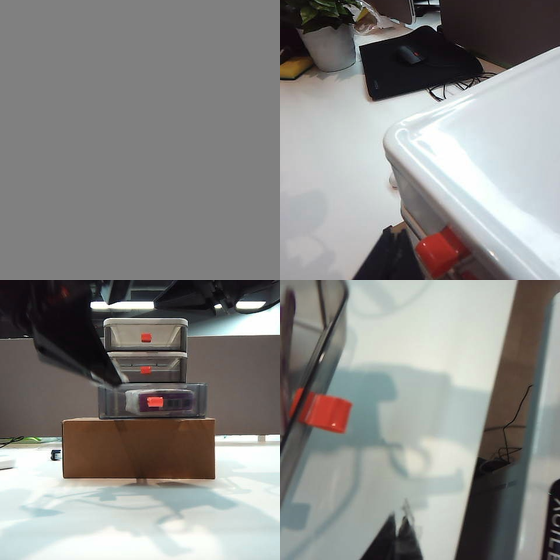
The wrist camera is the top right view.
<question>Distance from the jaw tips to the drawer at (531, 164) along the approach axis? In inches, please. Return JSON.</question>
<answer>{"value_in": 1.9}</answer>
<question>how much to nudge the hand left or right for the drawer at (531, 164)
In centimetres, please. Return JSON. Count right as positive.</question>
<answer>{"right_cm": 5.5}</answer>
